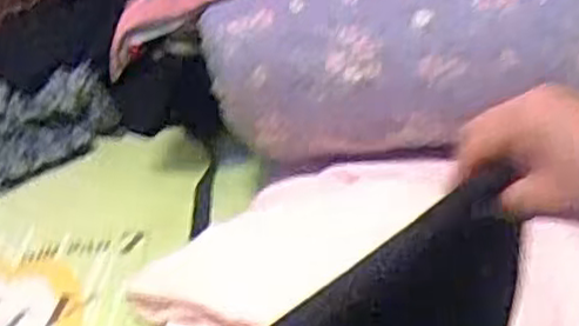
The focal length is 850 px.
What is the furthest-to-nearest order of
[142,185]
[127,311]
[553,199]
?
[142,185] > [127,311] > [553,199]

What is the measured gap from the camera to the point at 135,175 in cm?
111.8

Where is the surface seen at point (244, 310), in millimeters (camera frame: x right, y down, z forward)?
(-51, 162, 950)

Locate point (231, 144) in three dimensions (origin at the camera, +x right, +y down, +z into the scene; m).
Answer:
(-0.077, -0.025, 1.133)

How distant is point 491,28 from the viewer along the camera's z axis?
0.882m

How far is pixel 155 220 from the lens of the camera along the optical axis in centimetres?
118.3

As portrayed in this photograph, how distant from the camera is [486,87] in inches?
36.70

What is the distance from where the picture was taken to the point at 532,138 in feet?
1.613

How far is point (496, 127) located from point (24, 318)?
1.953 feet

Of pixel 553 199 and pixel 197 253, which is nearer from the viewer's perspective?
pixel 553 199

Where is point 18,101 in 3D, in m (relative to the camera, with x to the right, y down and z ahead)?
(-0.385, -0.086, 1.169)

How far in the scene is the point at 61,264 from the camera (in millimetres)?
959

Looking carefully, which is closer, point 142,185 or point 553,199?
point 553,199

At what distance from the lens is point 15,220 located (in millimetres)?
1139

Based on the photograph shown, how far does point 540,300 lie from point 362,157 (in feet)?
0.887

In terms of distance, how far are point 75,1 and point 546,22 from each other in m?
0.752

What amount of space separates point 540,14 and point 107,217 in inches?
24.30

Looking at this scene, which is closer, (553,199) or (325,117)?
(553,199)

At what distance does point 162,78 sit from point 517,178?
29.14 inches

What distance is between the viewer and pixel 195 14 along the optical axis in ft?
3.133

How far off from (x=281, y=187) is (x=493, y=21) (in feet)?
0.943

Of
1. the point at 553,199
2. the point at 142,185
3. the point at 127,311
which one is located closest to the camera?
the point at 553,199

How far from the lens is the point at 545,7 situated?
35.92 inches
